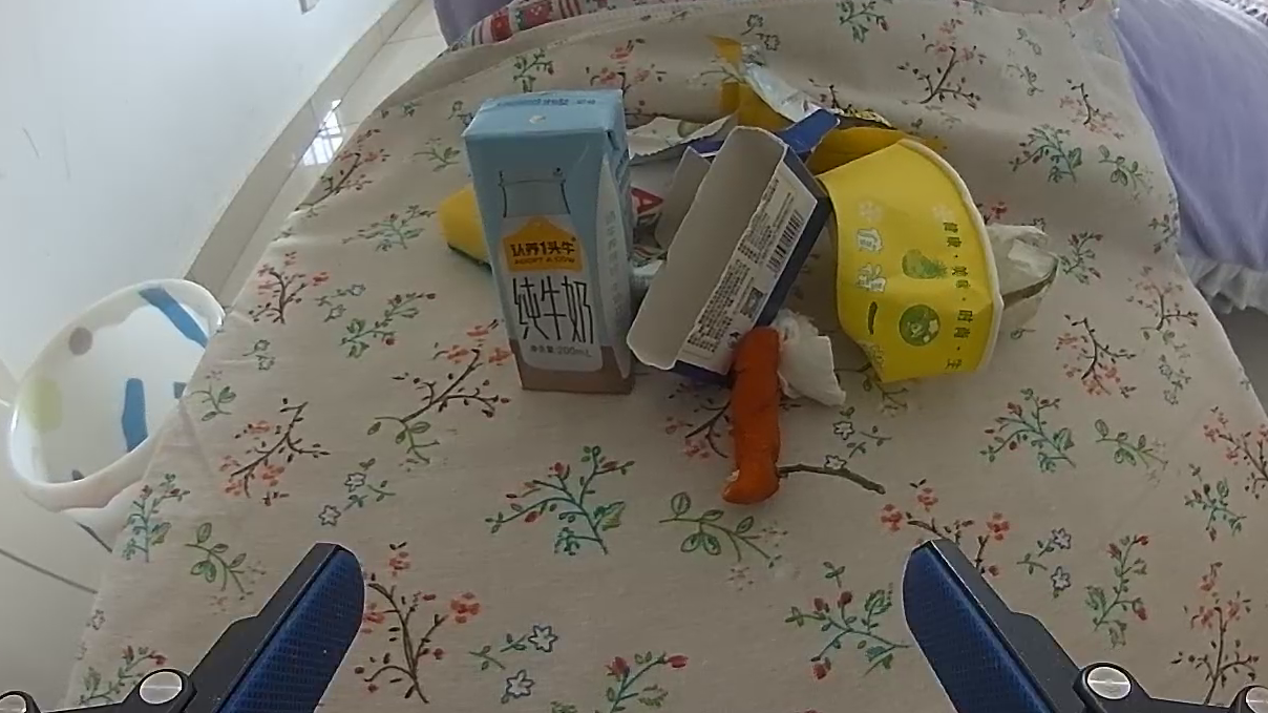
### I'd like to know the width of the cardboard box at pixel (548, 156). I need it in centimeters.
Around 5.0 cm

